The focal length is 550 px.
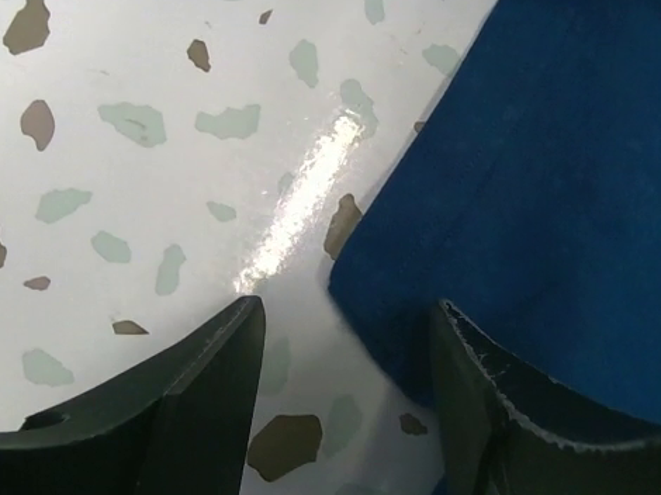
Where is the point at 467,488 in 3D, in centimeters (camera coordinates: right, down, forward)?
(2.3, 4.1, 9.3)

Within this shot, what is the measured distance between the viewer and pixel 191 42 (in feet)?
0.535

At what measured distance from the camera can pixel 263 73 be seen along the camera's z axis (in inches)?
6.46

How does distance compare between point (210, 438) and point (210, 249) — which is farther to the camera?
point (210, 249)

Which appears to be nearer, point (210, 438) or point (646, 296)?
point (210, 438)

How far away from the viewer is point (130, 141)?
0.519 feet

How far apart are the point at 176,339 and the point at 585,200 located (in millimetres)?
124

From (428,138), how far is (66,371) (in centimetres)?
12.0

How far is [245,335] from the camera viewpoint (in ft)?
0.415

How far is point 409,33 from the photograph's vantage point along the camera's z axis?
0.559ft

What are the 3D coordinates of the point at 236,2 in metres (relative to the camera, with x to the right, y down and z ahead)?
(-0.029, -0.075, 0.166)

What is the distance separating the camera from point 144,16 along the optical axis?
16.2 cm

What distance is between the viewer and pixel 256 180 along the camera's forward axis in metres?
0.160

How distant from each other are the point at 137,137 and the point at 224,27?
42mm

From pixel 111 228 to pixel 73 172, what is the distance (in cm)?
1.9

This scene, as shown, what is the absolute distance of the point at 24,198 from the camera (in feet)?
0.505

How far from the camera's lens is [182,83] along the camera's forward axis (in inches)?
6.36

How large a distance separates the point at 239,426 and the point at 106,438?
0.201 ft

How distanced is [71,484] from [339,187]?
0.117 metres

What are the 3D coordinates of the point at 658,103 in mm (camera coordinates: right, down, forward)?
(103, -45, 161)

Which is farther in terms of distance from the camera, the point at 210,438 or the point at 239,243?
the point at 239,243
